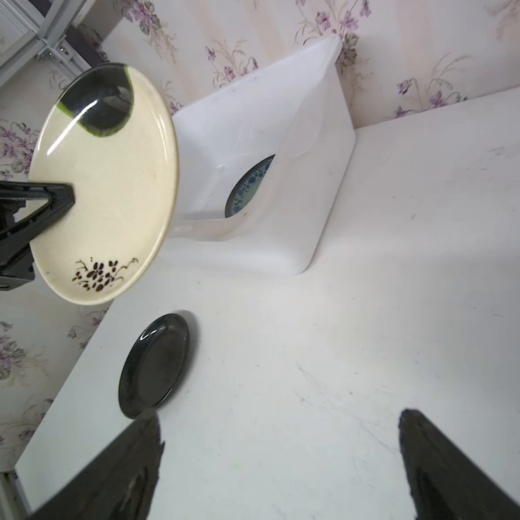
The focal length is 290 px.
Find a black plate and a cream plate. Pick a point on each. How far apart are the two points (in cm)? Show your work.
Black plate: pixel (151, 371), depth: about 45.9 cm
Cream plate: pixel (105, 148), depth: about 21.2 cm
Offset across the image: about 25.2 cm
Depth offset = 45.9 - 21.2 = 24.7 cm
Total distance = sqrt(offset across the image^2 + depth offset^2) = sqrt(25.2^2 + 24.7^2) = 35.3 cm
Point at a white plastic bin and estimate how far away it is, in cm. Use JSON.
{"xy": [278, 112], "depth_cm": 51.5}
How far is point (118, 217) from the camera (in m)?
0.206
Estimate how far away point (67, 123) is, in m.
0.220
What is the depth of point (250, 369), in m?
0.363
